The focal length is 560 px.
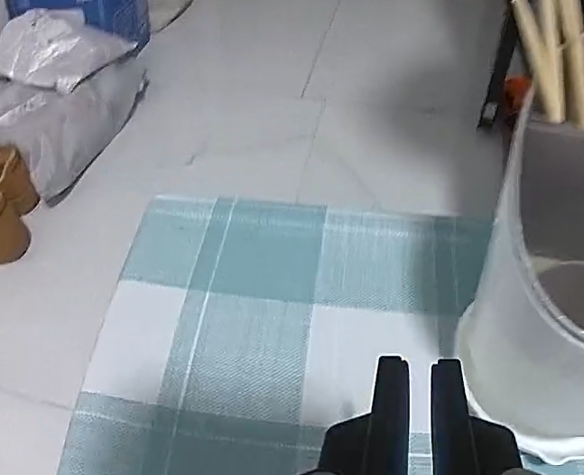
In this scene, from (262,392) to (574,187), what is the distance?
0.587 feet

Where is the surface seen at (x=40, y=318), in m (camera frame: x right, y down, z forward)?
(-0.405, 0.123, 0.815)

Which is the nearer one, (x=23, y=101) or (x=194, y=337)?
(x=194, y=337)

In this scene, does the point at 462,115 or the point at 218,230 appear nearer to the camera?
the point at 218,230

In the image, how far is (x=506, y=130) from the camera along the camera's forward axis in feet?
3.523

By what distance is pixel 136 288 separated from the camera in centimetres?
32.2

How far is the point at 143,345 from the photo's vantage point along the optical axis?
11.61 inches

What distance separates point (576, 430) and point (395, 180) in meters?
0.829

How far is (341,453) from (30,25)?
1243 millimetres

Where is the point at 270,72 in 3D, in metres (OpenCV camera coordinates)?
(-0.061, -0.386, 1.282)

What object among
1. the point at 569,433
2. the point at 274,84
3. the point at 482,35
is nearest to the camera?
the point at 569,433

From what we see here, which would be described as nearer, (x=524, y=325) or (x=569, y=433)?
(x=524, y=325)

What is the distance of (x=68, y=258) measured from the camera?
0.895 metres

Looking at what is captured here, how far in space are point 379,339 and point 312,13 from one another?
140.4 cm

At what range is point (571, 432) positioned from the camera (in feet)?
0.706

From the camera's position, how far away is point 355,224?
355mm

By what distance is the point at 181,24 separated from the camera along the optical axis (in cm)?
147.1

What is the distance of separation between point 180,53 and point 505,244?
4.279ft

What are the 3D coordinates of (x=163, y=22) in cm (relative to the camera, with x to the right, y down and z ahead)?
(-37.9, -58.9, 145.0)

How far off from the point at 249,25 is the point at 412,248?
50.35 inches

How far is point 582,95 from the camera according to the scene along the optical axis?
0.659 ft

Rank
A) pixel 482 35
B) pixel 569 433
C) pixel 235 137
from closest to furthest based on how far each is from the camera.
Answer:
pixel 569 433 < pixel 235 137 < pixel 482 35

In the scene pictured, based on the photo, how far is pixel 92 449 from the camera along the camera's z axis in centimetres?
25.2
